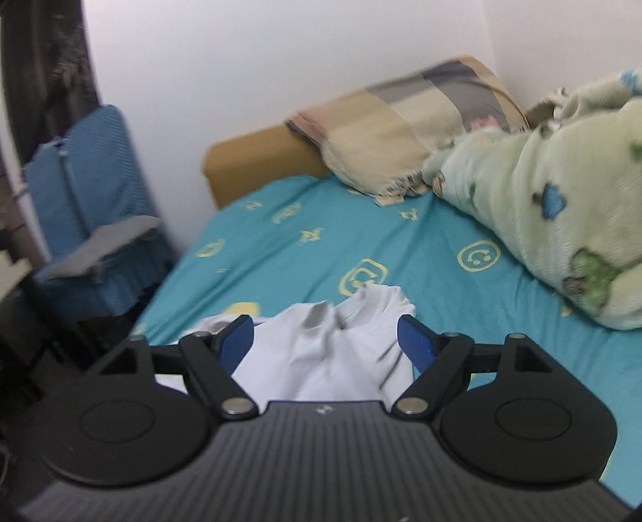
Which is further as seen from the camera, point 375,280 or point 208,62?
point 208,62

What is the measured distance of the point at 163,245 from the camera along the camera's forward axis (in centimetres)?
107.9

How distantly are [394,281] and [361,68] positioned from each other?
80.3 centimetres

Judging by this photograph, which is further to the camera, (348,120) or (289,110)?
(289,110)

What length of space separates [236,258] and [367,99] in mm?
572

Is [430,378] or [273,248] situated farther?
[273,248]

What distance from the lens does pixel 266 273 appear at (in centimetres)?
50.0

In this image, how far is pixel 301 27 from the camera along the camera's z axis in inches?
31.47

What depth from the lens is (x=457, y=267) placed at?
0.427 m

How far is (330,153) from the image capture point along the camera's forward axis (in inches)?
29.12

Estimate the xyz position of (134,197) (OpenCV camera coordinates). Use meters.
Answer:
(-0.781, -0.208, 1.023)

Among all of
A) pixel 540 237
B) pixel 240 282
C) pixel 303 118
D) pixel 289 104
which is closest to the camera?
pixel 540 237

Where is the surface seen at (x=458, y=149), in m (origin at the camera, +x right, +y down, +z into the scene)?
(0.257, -0.195, 0.520)

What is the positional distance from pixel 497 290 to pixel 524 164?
0.596 feet

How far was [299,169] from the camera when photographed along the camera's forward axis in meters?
0.884

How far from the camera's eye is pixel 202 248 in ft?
2.129

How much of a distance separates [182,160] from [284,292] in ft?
2.804

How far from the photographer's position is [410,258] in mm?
456

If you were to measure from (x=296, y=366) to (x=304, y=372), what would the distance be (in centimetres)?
1.0

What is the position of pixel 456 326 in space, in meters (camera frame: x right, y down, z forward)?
(0.154, 0.092, 0.321)

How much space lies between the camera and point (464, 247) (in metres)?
0.466

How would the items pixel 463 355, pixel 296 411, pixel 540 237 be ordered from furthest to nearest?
pixel 540 237 → pixel 463 355 → pixel 296 411

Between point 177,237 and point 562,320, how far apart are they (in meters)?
1.309
